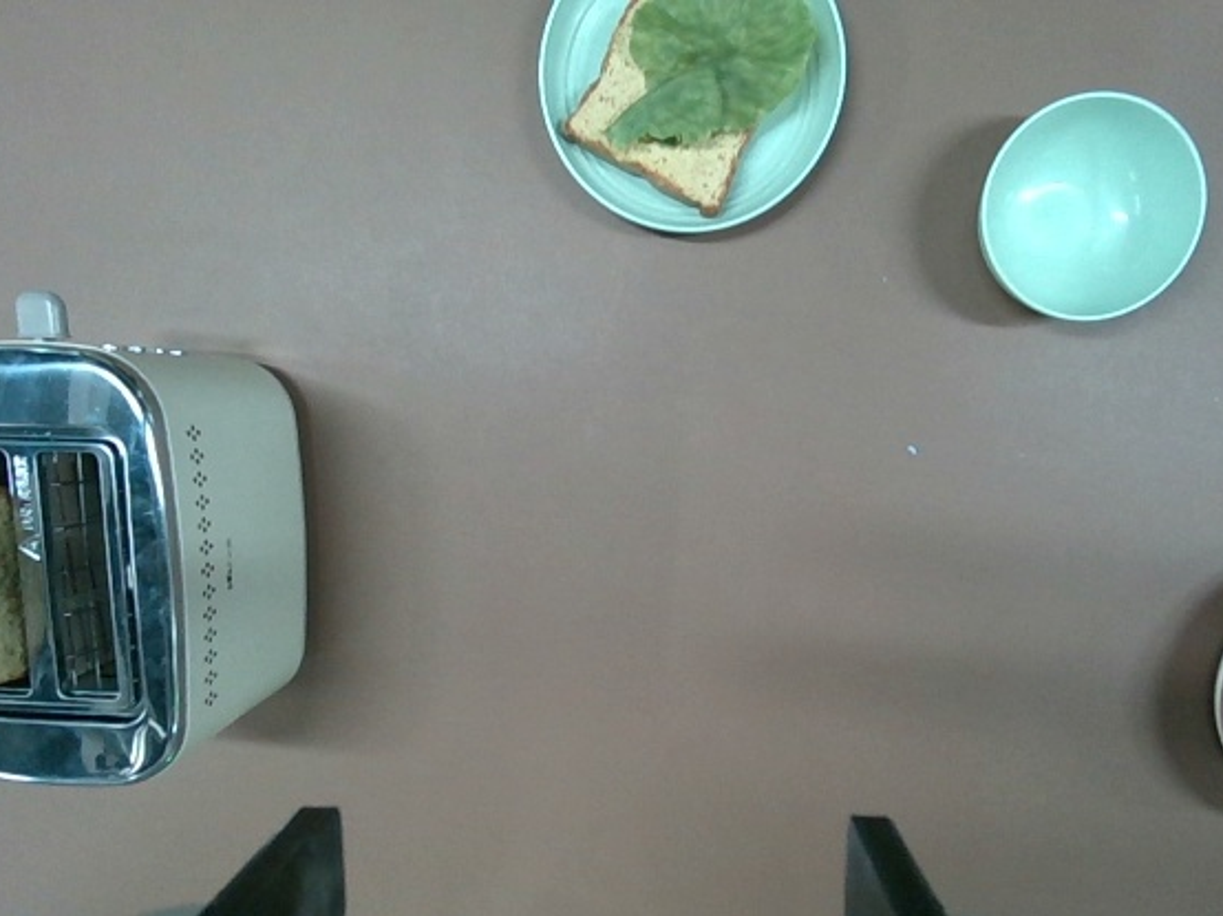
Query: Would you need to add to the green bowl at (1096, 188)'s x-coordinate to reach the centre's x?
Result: no
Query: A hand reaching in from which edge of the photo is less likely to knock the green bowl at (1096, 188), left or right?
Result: left
